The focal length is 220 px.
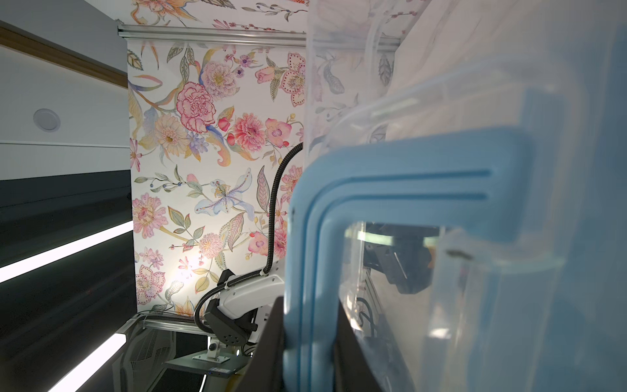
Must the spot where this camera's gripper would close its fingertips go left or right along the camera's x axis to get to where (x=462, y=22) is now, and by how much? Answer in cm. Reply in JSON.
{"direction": "right", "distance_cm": 25.3}

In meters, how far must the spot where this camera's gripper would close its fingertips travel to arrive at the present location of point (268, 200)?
0.752

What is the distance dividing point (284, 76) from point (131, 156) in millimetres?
659

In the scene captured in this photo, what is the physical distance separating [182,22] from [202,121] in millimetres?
302

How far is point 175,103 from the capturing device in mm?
817

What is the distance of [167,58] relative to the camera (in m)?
0.801

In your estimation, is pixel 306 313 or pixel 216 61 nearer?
pixel 306 313

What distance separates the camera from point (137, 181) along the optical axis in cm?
86.3

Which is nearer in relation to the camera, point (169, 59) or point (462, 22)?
point (462, 22)

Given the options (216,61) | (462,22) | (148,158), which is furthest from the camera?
(148,158)

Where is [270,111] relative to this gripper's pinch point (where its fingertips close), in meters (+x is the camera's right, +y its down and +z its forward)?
(-0.125, -0.302, 0.703)

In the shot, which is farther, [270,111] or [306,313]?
[270,111]

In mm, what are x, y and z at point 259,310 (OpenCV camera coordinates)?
(-82, 208, 390)

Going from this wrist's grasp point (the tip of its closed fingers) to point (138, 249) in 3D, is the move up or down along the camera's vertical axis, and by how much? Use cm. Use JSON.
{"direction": "down", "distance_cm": 19.6}

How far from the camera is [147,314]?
0.915 m

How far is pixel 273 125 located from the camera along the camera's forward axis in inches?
31.57

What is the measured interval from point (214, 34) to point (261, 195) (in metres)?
0.553

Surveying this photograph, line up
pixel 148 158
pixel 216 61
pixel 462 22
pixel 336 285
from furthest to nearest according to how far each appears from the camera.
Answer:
pixel 148 158 → pixel 216 61 → pixel 462 22 → pixel 336 285

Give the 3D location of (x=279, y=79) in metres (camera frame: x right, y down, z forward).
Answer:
(-0.091, -0.354, 0.783)

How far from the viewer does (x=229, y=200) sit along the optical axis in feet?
2.775

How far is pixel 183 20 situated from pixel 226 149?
1.358 ft

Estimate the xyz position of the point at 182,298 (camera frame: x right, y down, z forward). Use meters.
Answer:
(-0.508, 0.441, 0.910)

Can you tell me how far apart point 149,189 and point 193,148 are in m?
0.242

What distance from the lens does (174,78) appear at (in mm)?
807

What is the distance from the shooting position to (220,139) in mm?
821

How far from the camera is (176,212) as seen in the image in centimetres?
86.7

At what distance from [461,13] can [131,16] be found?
3.120ft
